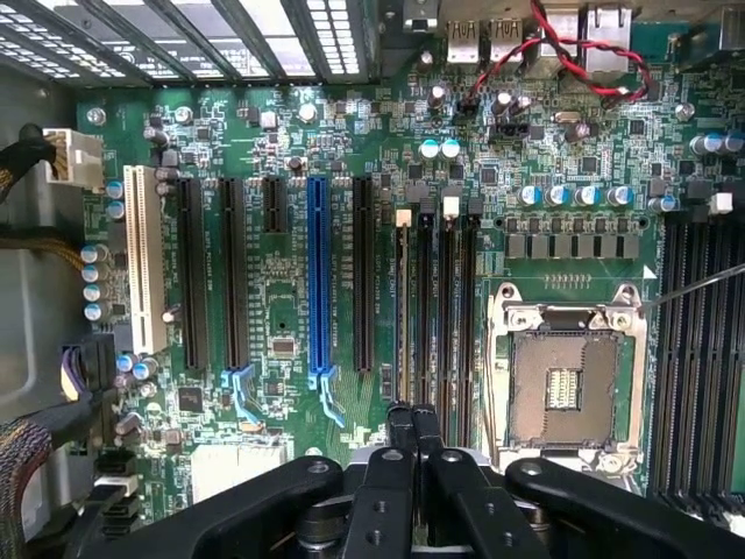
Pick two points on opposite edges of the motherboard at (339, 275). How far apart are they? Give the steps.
True size ≈ 27.2 cm
Opposite edges: (86, 290), (662, 256)
Size in pixels = √((662 - 86)² + (290 - 256)²) = 577 px
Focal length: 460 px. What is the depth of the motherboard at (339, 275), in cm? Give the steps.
Depth = focal length × true size / size in pixels = 460 × 27.2 / 577 = 21.7 cm
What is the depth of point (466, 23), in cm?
18.8
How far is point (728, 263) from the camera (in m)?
0.21
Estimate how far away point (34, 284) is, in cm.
19.8
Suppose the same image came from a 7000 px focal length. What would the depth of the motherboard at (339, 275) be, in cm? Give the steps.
Depth = focal length × true size / size in pixels = 7000 × 27.2 / 577 = 330.0 cm
